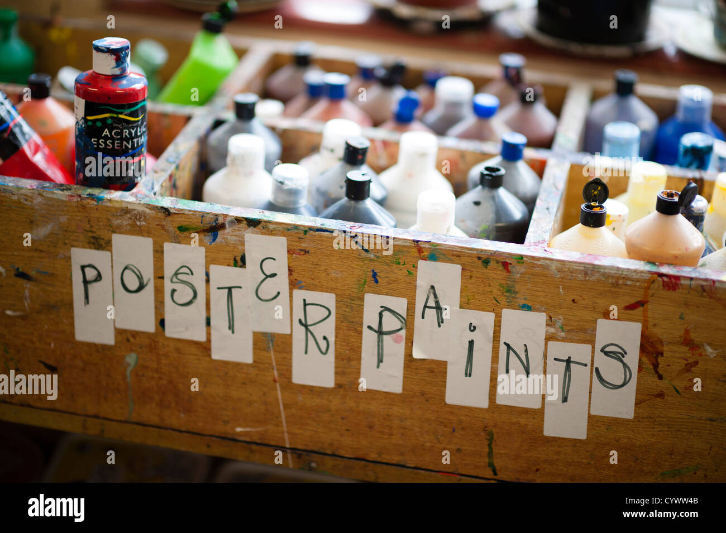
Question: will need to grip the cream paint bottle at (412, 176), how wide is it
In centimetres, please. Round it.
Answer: It measures about 7 cm.

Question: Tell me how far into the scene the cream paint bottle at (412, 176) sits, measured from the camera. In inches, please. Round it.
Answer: Approximately 50 in.

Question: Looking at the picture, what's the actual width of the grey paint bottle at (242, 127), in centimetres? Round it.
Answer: Looks like 7 cm.

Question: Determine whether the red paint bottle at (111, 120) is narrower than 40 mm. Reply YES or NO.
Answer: NO

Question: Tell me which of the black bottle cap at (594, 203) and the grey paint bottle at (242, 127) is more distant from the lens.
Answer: I'd go with the grey paint bottle.

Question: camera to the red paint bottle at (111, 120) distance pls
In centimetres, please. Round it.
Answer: The depth is 113 cm.

